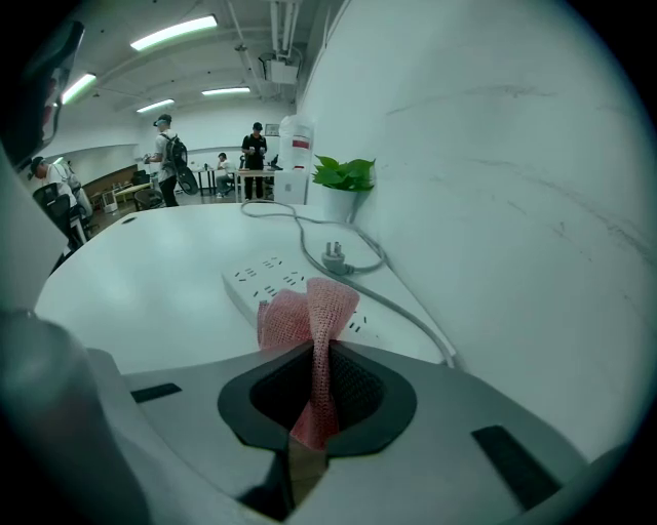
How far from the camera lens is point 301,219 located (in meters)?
0.423

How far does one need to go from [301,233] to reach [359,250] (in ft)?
0.445

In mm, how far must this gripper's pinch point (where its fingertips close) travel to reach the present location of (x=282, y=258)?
125

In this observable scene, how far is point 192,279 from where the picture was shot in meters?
0.186

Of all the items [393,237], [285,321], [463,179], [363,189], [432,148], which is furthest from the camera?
[363,189]

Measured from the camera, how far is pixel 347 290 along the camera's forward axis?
12.3 centimetres

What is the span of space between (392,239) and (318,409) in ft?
0.973

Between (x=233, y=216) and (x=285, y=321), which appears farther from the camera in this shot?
(x=233, y=216)

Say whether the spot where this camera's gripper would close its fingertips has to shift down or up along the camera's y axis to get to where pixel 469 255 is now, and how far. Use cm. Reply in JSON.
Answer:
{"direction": "up", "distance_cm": 6.4}

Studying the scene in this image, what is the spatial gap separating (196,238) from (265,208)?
0.243 m

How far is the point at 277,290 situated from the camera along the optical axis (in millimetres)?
156

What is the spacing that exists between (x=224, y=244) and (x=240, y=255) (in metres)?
0.061

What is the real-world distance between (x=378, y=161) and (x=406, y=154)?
98mm

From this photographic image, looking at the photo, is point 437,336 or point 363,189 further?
point 363,189

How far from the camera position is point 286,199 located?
4.234ft

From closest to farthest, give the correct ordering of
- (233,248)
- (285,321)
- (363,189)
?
(285,321) → (233,248) → (363,189)

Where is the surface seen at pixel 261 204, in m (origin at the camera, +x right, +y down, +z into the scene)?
(-0.233, -0.211, 0.504)

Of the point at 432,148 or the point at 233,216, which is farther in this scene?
the point at 233,216

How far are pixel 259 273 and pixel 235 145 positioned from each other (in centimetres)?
487.7

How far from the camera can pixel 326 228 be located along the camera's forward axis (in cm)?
40.1

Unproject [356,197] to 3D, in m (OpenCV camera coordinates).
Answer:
(0.086, -0.200, 0.436)

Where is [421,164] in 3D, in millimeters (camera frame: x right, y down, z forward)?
(155, -167, 210)

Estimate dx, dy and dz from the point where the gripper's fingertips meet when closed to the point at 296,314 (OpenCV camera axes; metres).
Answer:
(-0.017, -0.015, 0.010)

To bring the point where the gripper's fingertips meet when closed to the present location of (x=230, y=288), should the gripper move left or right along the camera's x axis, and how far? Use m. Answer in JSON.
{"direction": "left", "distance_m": 0.100}

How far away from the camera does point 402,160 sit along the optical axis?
0.249m

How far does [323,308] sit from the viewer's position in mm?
112

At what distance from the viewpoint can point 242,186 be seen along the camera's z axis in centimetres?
225.0
